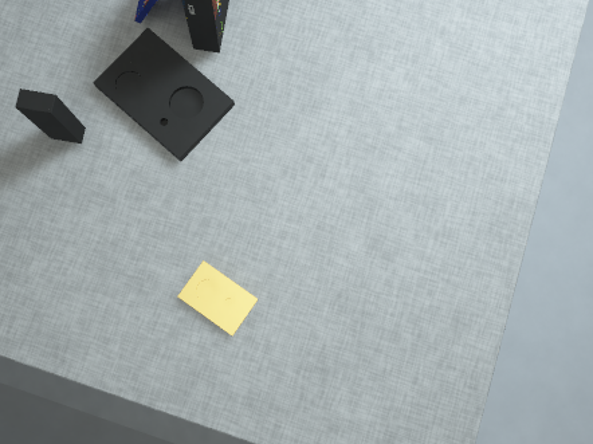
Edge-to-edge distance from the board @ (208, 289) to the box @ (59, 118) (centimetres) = 25.1
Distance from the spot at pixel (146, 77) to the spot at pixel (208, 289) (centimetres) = 32.4
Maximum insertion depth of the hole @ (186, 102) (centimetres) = 0.9
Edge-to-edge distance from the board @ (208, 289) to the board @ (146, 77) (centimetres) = 14.9
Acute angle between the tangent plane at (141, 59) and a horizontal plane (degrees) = 0
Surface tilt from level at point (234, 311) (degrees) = 1
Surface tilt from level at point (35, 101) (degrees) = 0
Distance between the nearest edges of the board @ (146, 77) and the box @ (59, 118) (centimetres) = 5.6
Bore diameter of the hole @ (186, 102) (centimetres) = 5.0
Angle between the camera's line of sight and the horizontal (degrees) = 80
